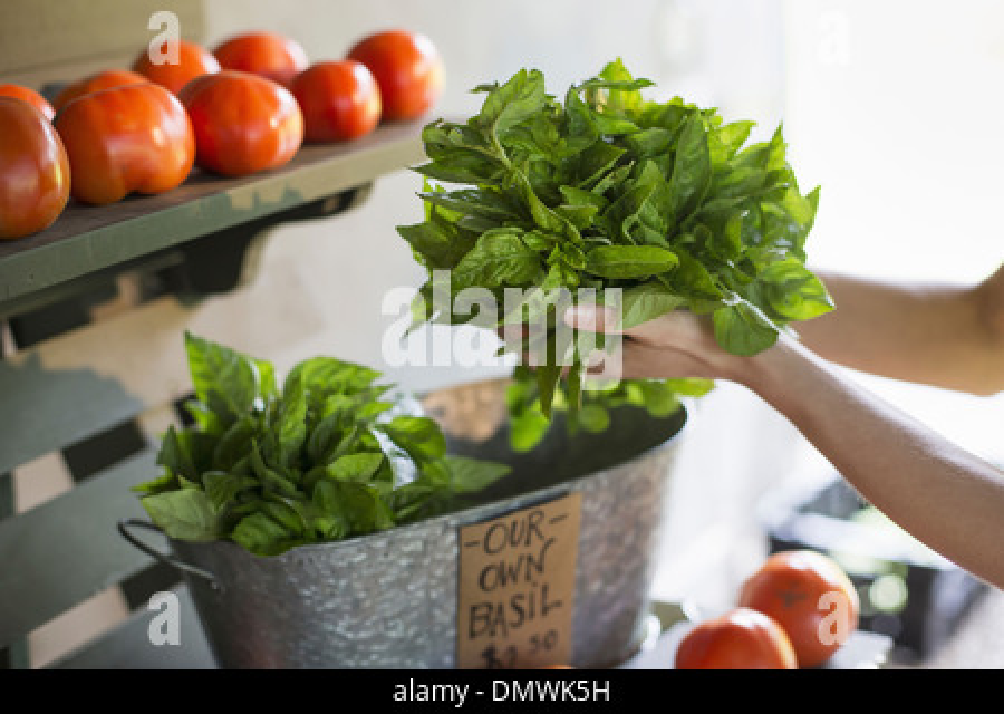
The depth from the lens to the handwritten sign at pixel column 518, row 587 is 1.38 m.
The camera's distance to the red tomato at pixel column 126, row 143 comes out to 1.20 m.
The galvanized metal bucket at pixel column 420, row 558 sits 1.31 m from the camera.
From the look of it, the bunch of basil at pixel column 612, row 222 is 1.21 m from the camera.
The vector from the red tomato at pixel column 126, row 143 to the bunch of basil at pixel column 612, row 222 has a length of 0.33 m.
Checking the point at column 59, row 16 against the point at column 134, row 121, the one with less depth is the point at column 134, row 121.
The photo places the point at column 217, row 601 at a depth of 1.32 m.
